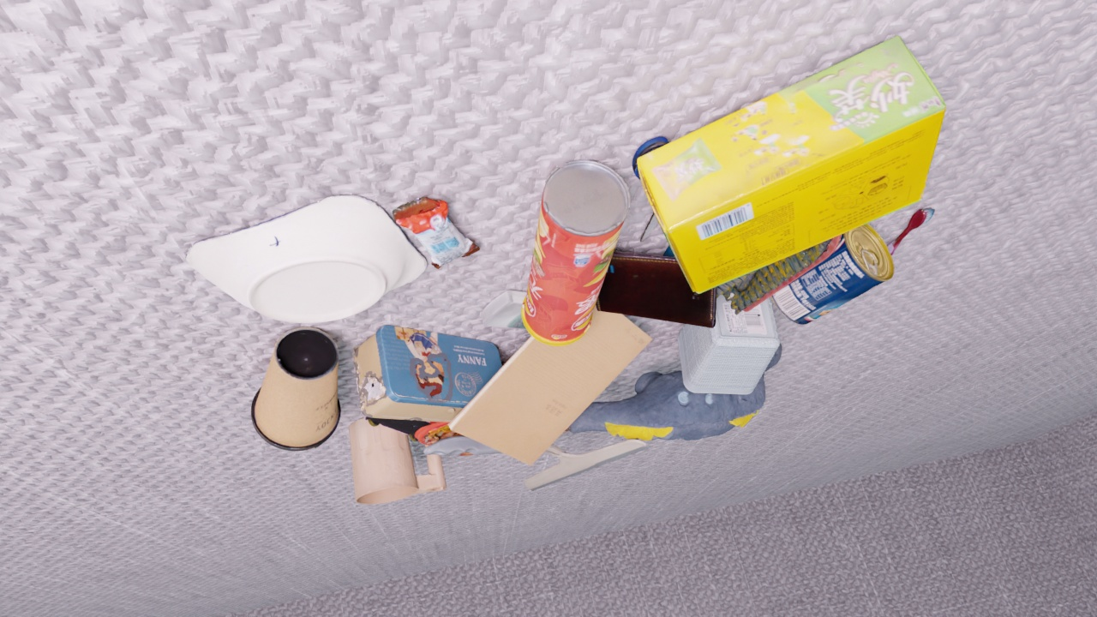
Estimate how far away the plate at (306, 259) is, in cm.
65.7
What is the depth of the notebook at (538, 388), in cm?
87.2
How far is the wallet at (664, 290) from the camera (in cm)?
76.9
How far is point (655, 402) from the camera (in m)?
0.977
